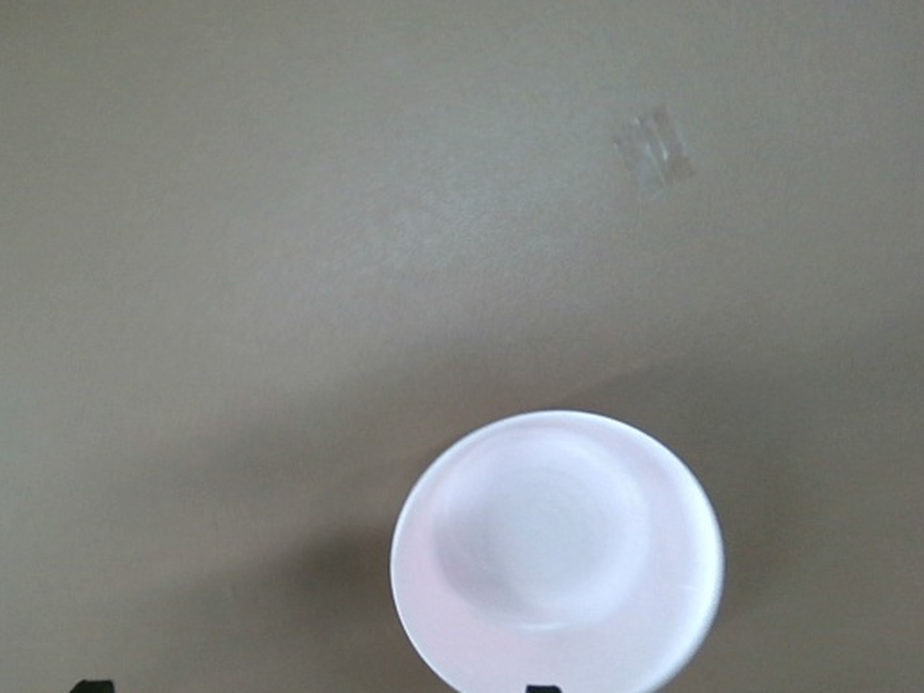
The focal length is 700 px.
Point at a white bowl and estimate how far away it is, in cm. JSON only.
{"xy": [558, 543], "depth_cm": 30.0}
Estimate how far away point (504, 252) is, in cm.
28.2
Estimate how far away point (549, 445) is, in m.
0.29
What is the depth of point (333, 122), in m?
0.28
